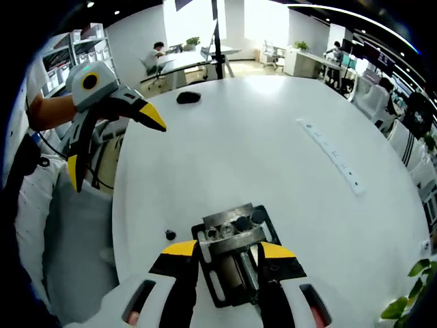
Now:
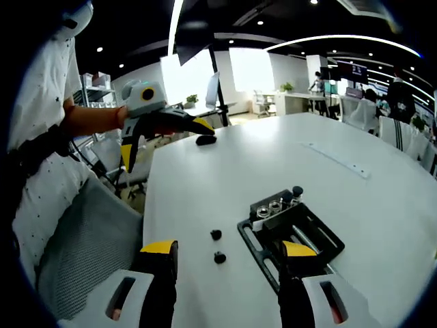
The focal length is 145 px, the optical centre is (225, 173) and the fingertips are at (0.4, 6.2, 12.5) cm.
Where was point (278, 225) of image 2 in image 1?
[223, 252]
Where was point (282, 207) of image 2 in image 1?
[233, 232]
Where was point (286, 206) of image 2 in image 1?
[238, 232]
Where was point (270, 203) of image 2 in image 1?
[224, 223]
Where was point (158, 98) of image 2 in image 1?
[103, 83]
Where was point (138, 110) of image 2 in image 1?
[85, 101]
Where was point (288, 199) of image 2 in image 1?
[243, 225]
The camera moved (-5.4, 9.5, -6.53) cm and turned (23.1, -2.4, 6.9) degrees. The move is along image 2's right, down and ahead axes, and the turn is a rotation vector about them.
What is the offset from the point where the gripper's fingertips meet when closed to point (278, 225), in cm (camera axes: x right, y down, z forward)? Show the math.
In image 1: (223, 252)
Lens distortion: large, but it has little effect on this depth
With the camera's turn undone = (223, 252) rotated by (-23.1, 2.4, -6.9) degrees = (248, 356)
Shift in y = 356 − 225 = 131 px
Pixels from centre = 356 − 173 = 183 px
Depth = (focal length × move down − pixels from centre × move ahead) / shift = (145 × 9.5 − 183 × (-6.53)) / 131 = (1377.5 − (-1194.99)) / 131 = 2572.49 / 131 = 19.6 cm
Right of the camera ≈ 7.9 cm
Down from the camera ≈ 7.7 cm
Offset = (right, down, depth) − fingertips = (7.9, 7.7, 19.6) − (0.4, 6.2, 12.5) = (7.5, 1.5, 7.1) cm
Would closing now pinch that exact spot? no
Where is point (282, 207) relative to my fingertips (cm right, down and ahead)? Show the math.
In image 1: (233, 232)
Lens distortion: small
With the camera's turn undone = (233, 232) rotated by (-23.1, 2.4, -6.9) degrees = (256, 317)
Shift in y = 317 − 207 = 110 px
Pixels from centre = 317 − 173 = 144 px
Depth = (focal length × move down − pixels from centre × move ahead) / shift = (145 × 9.5 − 144 × (-6.53)) / 110 = (1377.5 − (-940.32)) / 110 = 2317.82 / 110 = 21.1 cm
Right of the camera ≈ 9.0 cm
Down from the camera ≈ 5.2 cm
Offset = (right, down, depth) − fingertips = (9.0, 5.2, 21.1) − (0.4, 6.2, 12.5) = (8.6, -1.0, 8.6) cm
Would closing now pinch that exact spot? no
